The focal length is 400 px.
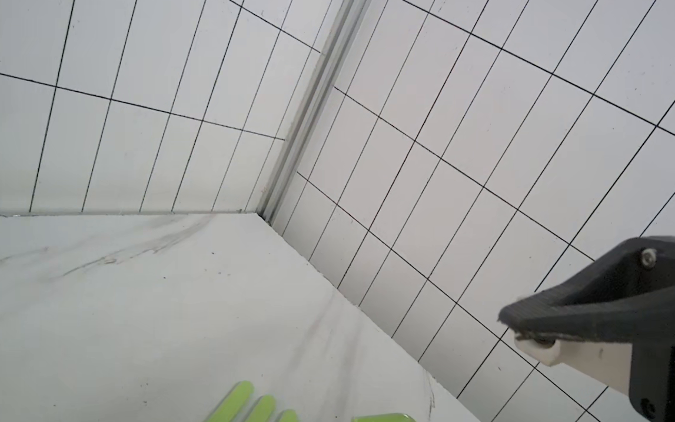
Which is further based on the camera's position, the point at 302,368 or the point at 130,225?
the point at 130,225

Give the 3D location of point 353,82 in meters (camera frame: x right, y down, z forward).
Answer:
(0.033, -0.210, 0.716)

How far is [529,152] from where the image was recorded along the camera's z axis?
55.7cm

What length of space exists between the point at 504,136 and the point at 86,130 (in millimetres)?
548

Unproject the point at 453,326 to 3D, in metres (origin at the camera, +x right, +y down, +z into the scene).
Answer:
(0.185, 0.172, 0.603)

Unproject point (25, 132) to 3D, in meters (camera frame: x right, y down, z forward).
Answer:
(-0.330, -0.076, 0.447)

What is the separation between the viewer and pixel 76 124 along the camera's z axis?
0.480 m

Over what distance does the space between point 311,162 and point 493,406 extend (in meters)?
0.493

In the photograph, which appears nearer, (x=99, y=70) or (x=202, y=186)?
(x=99, y=70)

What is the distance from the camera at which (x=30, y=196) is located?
48.2cm

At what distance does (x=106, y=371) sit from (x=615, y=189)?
60.0 centimetres

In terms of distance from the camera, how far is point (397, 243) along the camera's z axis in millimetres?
660

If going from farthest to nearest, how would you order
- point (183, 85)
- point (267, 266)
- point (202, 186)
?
point (202, 186)
point (267, 266)
point (183, 85)

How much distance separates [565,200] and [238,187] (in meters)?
0.534

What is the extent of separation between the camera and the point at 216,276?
0.525m

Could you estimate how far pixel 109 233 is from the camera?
49.1 centimetres

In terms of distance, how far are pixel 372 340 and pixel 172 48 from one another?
1.488 feet

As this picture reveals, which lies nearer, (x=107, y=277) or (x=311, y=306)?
(x=107, y=277)

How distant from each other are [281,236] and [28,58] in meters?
0.460

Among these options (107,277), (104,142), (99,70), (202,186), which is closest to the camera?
(107,277)

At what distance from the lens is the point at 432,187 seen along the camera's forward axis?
62.9cm

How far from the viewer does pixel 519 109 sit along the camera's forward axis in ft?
1.857

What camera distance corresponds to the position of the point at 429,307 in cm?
62.6
